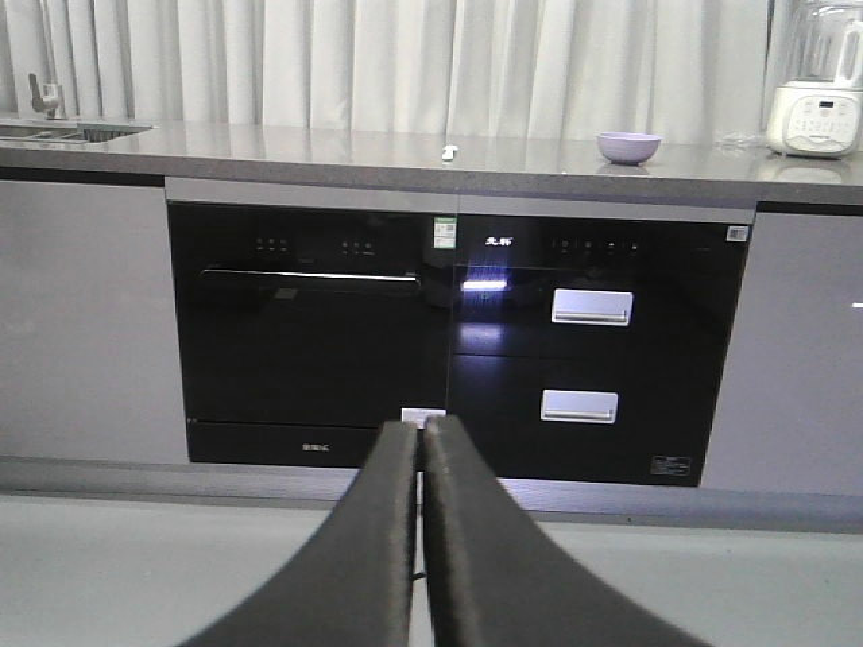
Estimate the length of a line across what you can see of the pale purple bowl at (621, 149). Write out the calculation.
Real size ≈ 11.5 cm
Edges: (599, 149), (657, 149)
Apparent size = 657 - 599 = 58 px
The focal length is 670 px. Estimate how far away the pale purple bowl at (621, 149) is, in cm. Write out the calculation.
Depth = focal length × real size / apparent size = 670 × 11.5 / 58 = 132.8 cm
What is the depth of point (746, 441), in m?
1.503
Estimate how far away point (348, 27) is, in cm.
182.5
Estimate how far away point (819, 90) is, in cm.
159.0
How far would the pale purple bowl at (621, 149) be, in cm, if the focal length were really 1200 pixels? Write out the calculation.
Depth = focal length × real size / apparent size = 1200 × 11.5 / 58 = 237.9 cm
